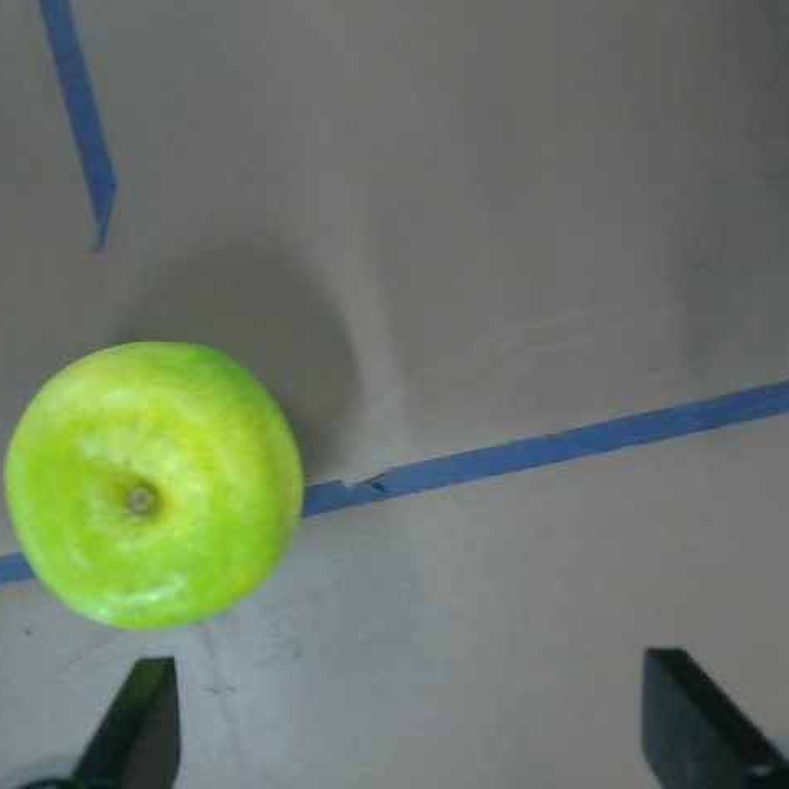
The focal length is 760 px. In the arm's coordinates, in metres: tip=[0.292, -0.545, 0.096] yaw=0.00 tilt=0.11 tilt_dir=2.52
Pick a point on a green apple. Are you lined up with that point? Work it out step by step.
Green apple: pixel (153, 467)
Going straight down, the gripper lands at: (410, 550)
Error right in the picture ≈ -0.066 m
Error up in the picture ≈ 0.038 m
Picture right, in the arm's axes = (cos(yaw), sin(yaw)) = (cos(0.00), sin(0.00)) = (1.000, 0.000)
Picture up, in the arm's axes = (-sin(yaw), cos(yaw)) = (0.000, 1.000)
Move = error right · picture right + error up · picture up = -0.066 · (1.000, 0.000) + 0.038 · (0.000, 1.000) = (-0.066, 0.038) m
Target = tip + move = (0.292, -0.545) + (-0.066, 0.038) = (0.226, -0.507) m
Length of the move = √((-0.066)² + 0.038²) = 0.076 m
Lined up (within 0.02 m)? 0.076 ≥ 0.02, so no
